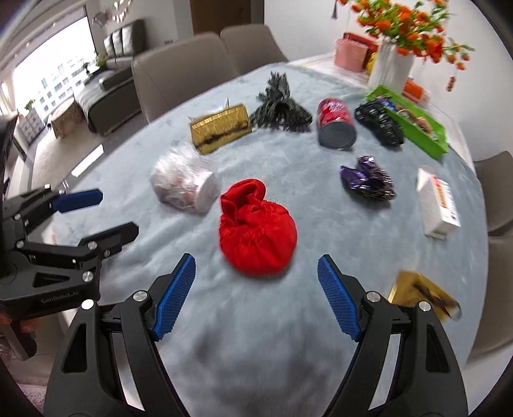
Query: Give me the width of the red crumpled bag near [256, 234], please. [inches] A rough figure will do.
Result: 4
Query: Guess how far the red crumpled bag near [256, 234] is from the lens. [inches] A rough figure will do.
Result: 6
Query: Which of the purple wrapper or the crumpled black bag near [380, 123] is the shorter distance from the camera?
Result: purple wrapper
